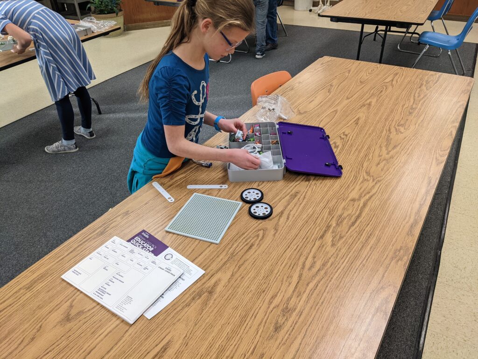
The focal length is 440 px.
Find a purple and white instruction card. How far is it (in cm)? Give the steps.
Pixel: (172, 261)
Opposite edges: (144, 230), (178, 296)
Apparent size = √((178 - 144)² + (296 - 230)²) = 74 px
Real size ≈ 22.0 cm
Distance from the camera = focal length · real size / apparent size = 440 · 22.0 / 74 = 130.8 cm
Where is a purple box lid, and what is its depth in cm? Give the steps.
Pixel: (307, 150)
Opposite edges: (277, 125), (340, 175)
Apparent size = √((340 - 277)² + (175 - 125)²) = 80 px
Real size ≈ 31.5 cm
Distance from the camera = focal length · real size / apparent size = 440 · 31.5 / 80 = 173.2 cm
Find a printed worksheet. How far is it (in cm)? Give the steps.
Pixel: (123, 277)
Opposite edges: (61, 276), (177, 278)
Apparent size = √((177 - 61)² + (278 - 276)²) = 116 px
Real size ≈ 33.2 cm
Distance from the camera = focal length · real size / apparent size = 440 · 33.2 / 116 = 125.9 cm
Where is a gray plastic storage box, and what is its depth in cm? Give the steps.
Pixel: (287, 151)
Opposite edges: (229, 147), (334, 154)
Apparent size = √((334 - 229)² + (154 - 147)²) = 105 px
Real size ≈ 40.9 cm
Distance from the camera = focal length · real size / apparent size = 440 · 40.9 / 105 = 171.4 cm
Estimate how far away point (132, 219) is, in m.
1.461
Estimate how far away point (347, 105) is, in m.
2.126
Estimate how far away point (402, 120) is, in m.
1.986
